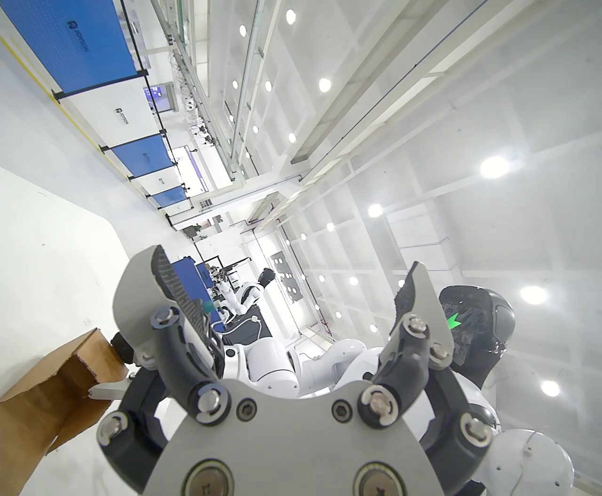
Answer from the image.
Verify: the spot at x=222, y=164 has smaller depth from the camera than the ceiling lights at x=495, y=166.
No
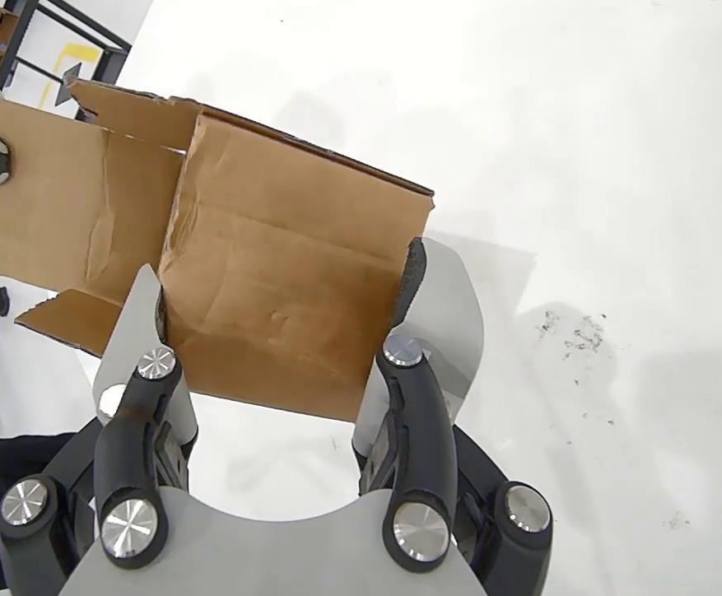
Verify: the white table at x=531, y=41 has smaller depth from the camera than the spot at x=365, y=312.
No
